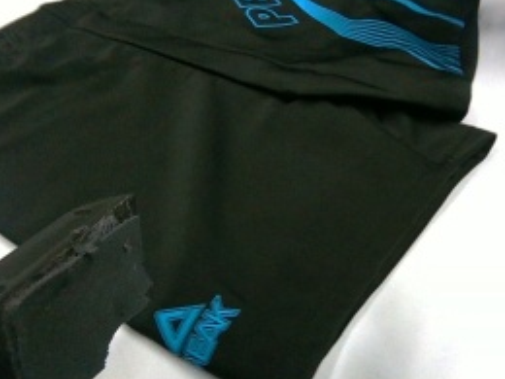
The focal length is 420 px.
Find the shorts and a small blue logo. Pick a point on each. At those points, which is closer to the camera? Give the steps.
Shorts: pixel (239, 158), depth ≈ 23.5 cm
Small blue logo: pixel (195, 329), depth ≈ 16.6 cm
Compare the depths: 16.6 < 23.5
Closer: small blue logo
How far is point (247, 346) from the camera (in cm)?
16.2
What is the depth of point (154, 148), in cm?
23.6
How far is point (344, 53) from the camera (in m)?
0.30
